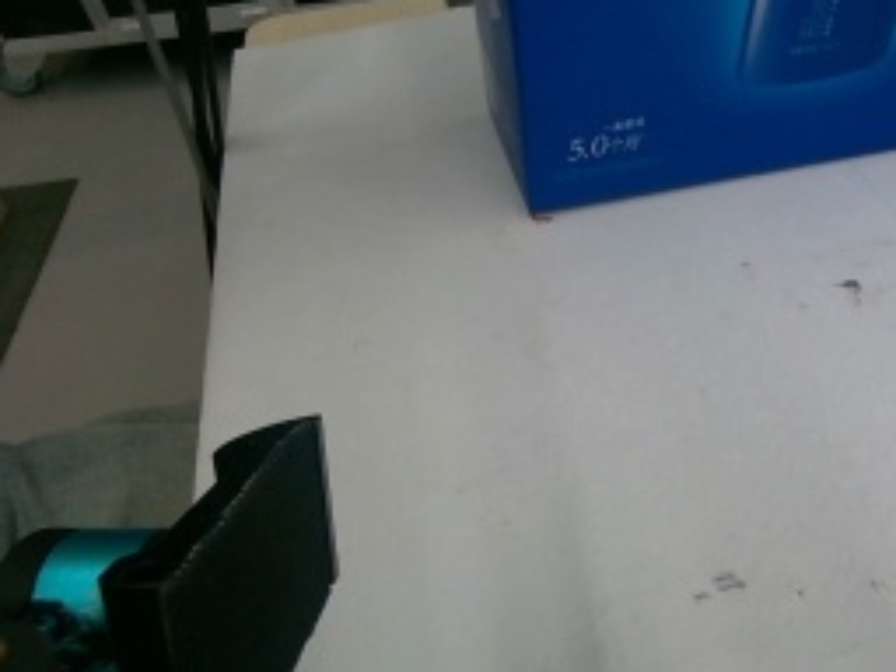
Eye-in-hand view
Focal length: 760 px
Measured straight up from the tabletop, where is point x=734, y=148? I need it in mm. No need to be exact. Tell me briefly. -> Point x=734, y=148 is 18 mm above the tabletop.
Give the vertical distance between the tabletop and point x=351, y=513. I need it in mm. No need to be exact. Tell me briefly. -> Measured up from the tabletop, point x=351, y=513 is at 0 mm.
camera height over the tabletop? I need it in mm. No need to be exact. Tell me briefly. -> The lens's height over the tabletop is 216 mm.
